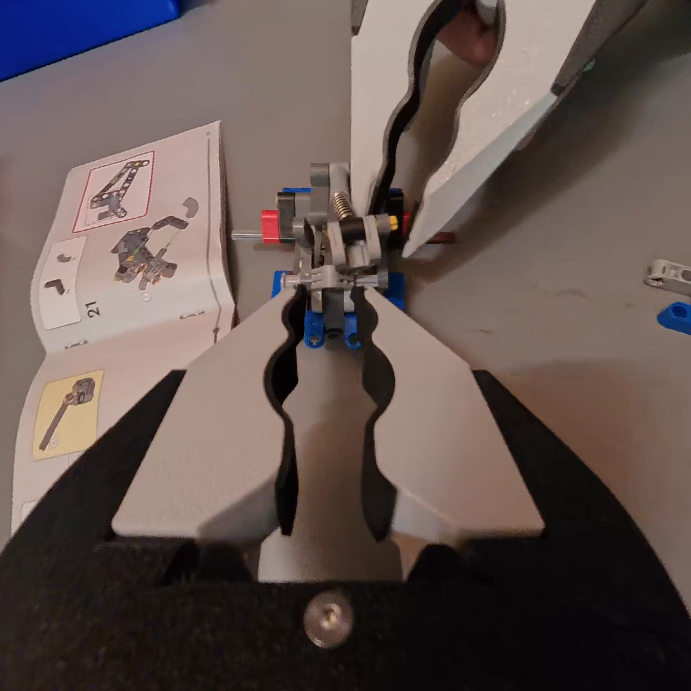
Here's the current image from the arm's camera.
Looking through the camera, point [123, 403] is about 18.0 cm away.
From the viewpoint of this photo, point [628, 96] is 20.4 cm away.
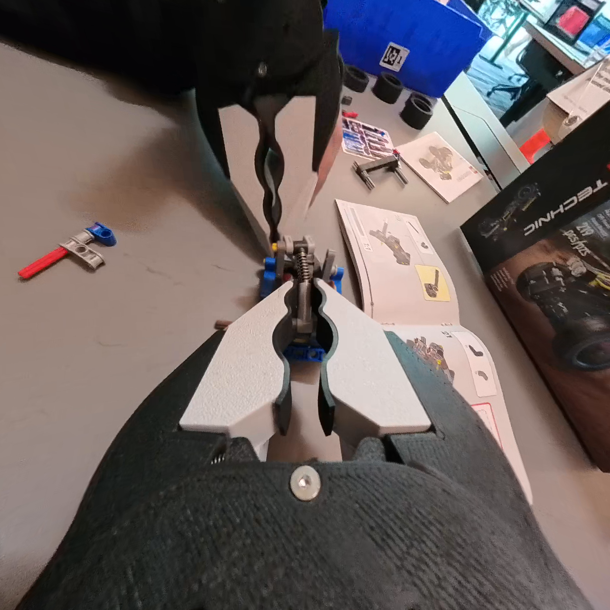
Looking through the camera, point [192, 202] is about 19.6 cm away.
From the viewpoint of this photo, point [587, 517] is 19.0 cm away.
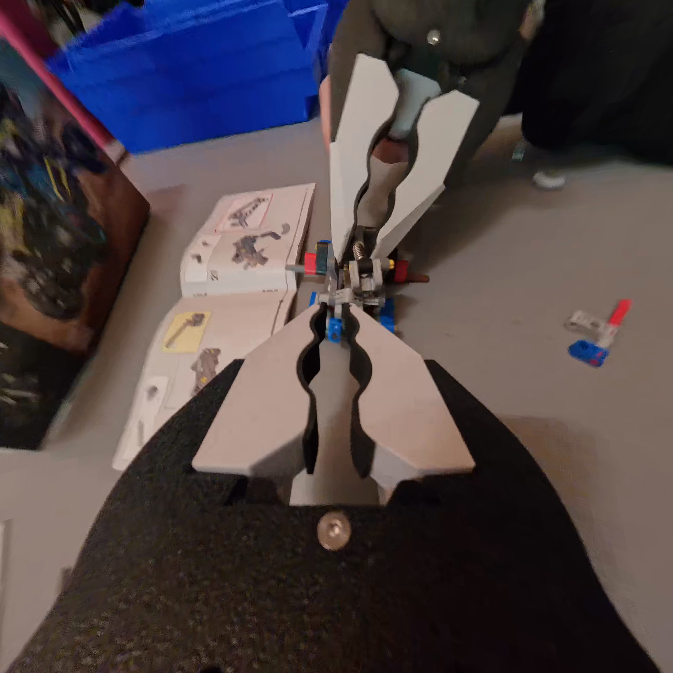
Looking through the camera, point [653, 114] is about 18.0 cm away.
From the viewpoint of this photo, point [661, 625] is 10.4 cm away.
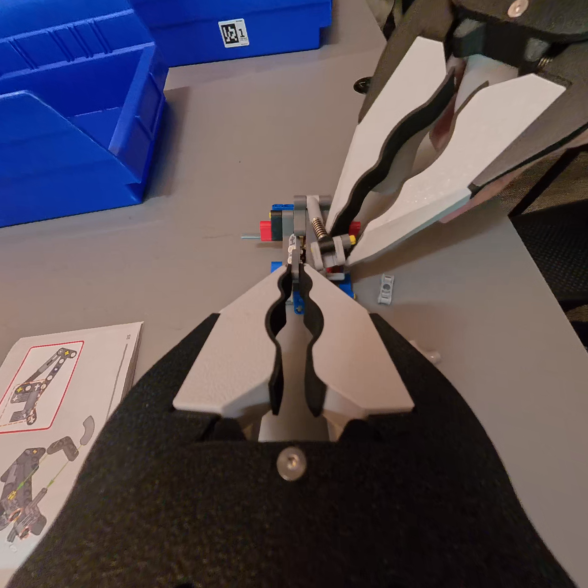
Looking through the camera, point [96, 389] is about 16.6 cm away.
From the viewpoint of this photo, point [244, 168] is 24.9 cm away.
